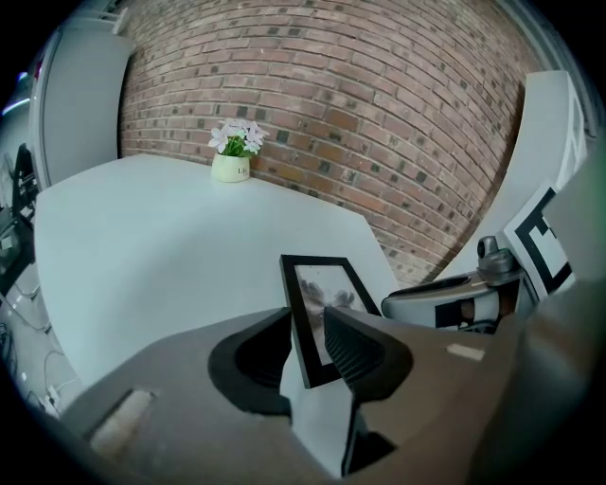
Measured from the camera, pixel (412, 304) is 10 centimeters away.
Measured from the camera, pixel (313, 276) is 19 centimeters away.
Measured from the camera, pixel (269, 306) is 14 centimeters away.
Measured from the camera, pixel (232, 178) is 38 centimeters away.
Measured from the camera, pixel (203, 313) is 11 centimeters away.
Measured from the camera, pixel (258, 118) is 40 centimeters away.
